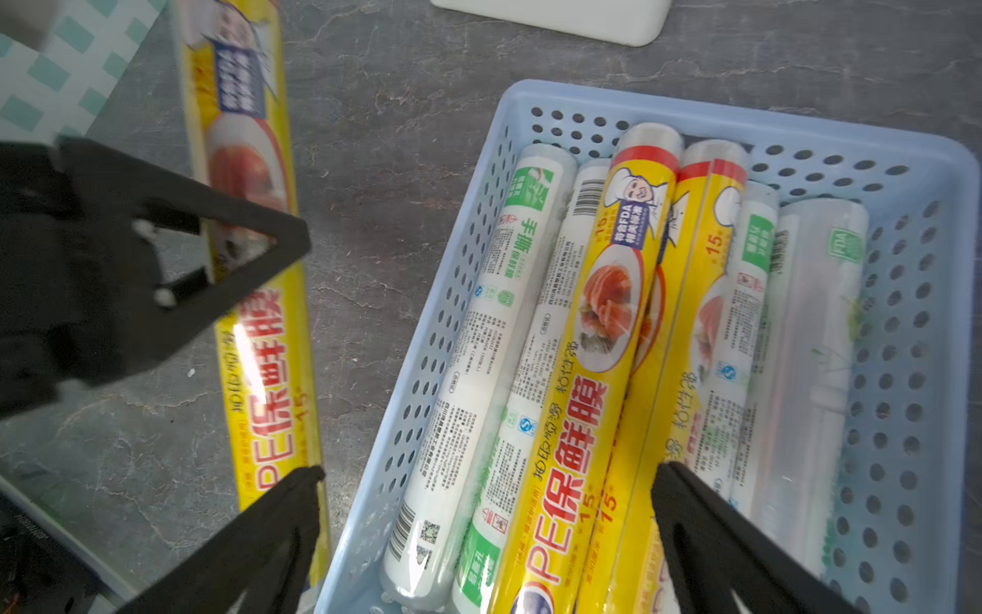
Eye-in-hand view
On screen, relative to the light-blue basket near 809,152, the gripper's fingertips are lower.
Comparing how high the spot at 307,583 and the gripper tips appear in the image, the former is lower.
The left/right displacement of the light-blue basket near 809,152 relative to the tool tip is 193 millimeters to the right.
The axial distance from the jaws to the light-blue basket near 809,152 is 159 millimeters.
